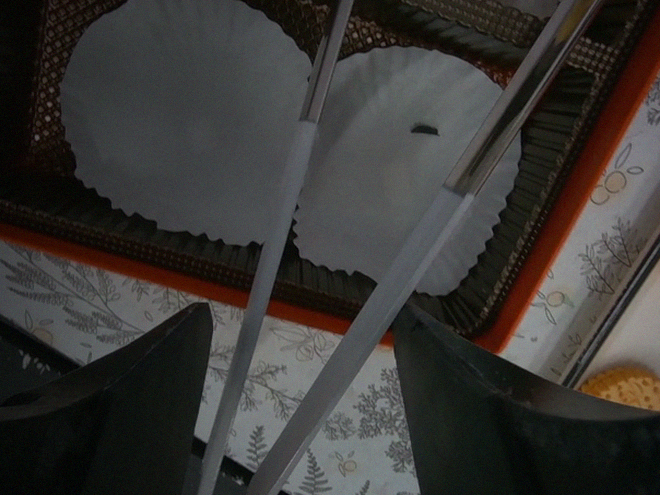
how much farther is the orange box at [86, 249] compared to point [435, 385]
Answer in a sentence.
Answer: The orange box at [86, 249] is more remote from the camera than point [435, 385] by 5.1 cm.
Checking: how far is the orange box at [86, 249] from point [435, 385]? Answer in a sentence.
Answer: distance from the orange box at [86, 249] to point [435, 385] is roughly 11.9 cm
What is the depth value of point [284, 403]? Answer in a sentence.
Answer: Point [284, 403] has a depth from the camera of 24.3 cm.
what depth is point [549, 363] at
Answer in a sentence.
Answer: The range from the camera to point [549, 363] is 24.4 cm.
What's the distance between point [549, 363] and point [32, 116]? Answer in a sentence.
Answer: The distance separating point [549, 363] and point [32, 116] is roughly 25.8 cm.
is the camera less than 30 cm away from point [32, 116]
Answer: yes
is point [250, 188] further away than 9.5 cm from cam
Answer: yes
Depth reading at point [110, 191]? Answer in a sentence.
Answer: Point [110, 191] sits 17.0 cm from the camera.
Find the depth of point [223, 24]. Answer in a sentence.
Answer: Point [223, 24] sits 16.5 cm from the camera.
